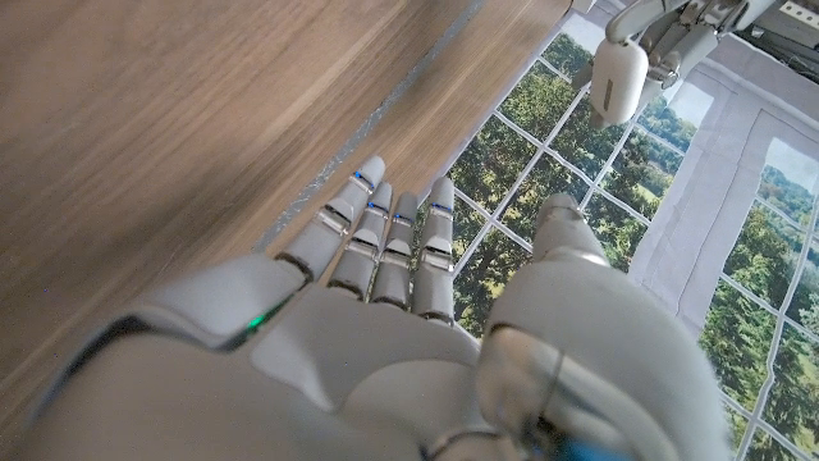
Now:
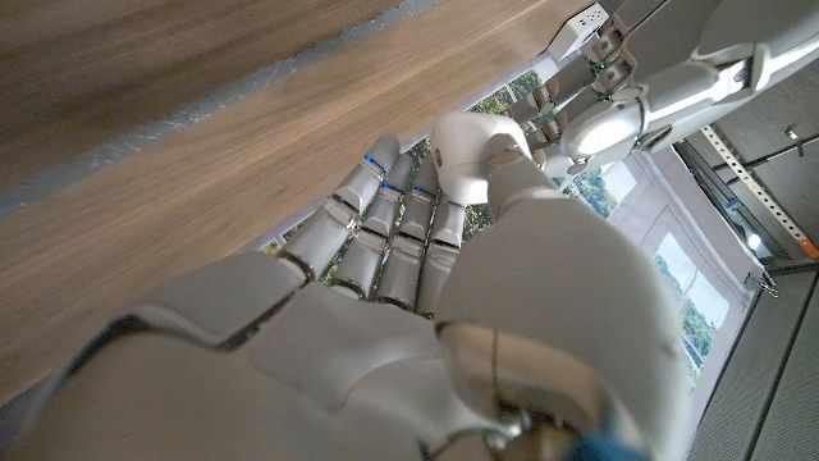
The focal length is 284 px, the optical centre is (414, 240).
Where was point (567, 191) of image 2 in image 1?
[632, 136]
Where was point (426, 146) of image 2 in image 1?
[480, 141]
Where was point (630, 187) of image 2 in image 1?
[707, 106]
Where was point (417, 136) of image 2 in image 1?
[469, 135]
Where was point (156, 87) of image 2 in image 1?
[308, 162]
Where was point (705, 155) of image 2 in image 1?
[798, 37]
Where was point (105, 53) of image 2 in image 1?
[285, 149]
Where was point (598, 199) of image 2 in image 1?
[672, 130]
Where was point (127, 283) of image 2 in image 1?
hidden
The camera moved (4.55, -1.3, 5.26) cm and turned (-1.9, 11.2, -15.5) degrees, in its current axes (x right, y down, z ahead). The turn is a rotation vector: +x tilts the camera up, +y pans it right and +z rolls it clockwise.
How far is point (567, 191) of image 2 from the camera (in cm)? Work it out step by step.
Match in image 1: (632, 136)
Lens distortion: small, but non-square pixels can throw off triangulation
Depth ≈ 66.5 cm
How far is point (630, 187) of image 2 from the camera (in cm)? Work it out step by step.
Match in image 1: (707, 106)
Lens distortion: small, but non-square pixels can throw off triangulation
Depth ≈ 73.7 cm
